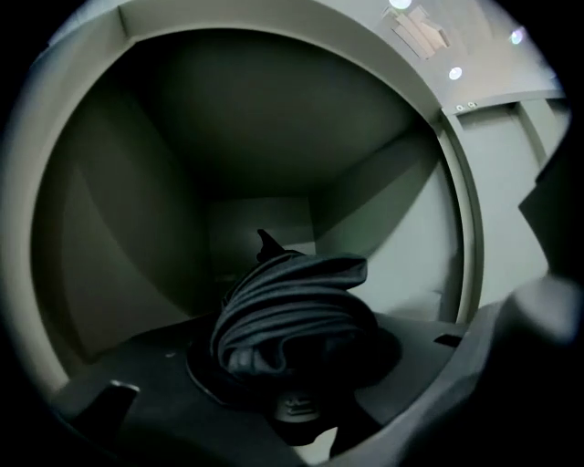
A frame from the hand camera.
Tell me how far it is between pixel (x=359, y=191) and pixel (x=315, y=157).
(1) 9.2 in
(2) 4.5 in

2

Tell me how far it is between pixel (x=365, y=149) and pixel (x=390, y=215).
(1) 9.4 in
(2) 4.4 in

2

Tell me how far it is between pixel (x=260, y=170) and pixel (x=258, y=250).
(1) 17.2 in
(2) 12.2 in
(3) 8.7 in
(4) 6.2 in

3

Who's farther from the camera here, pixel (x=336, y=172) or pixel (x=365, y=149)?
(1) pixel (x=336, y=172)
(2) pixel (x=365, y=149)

1

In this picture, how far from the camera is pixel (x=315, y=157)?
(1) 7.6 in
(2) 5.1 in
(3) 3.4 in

1

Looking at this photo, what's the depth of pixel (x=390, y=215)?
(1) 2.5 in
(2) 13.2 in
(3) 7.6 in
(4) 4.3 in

3

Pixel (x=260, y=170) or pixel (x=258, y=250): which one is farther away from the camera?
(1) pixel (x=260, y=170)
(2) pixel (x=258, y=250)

2

